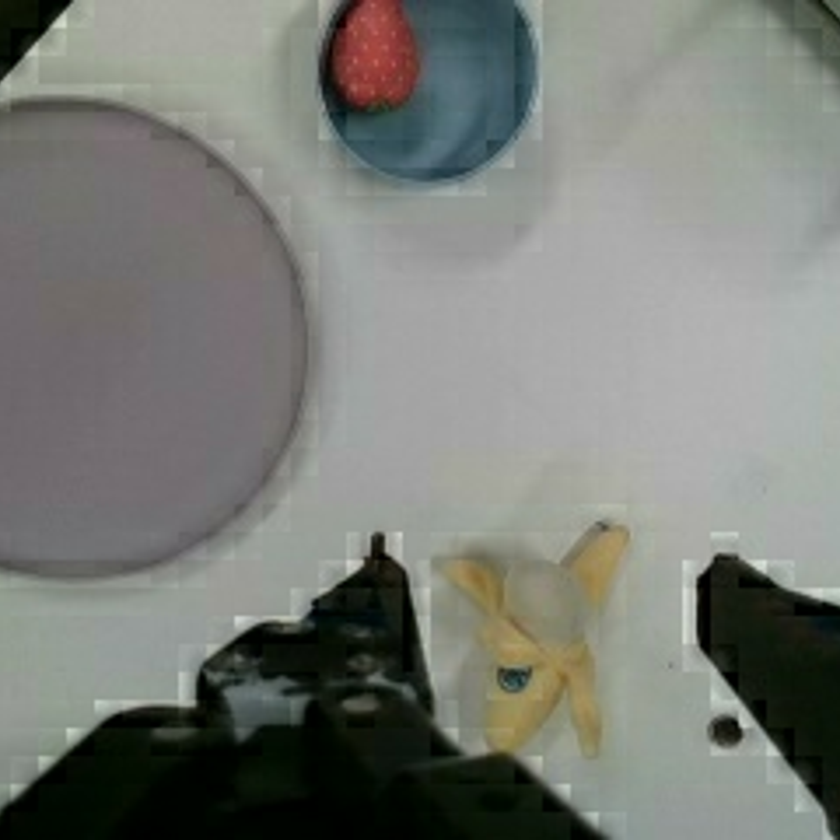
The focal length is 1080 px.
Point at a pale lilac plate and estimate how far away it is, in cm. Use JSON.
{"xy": [68, 330], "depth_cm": 56.9}
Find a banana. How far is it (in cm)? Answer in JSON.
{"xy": [537, 649], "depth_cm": 57.1}
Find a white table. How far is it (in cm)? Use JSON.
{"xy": [712, 351], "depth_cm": 58.1}
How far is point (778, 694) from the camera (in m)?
0.15
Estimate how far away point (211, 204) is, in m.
0.56
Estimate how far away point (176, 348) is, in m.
0.57
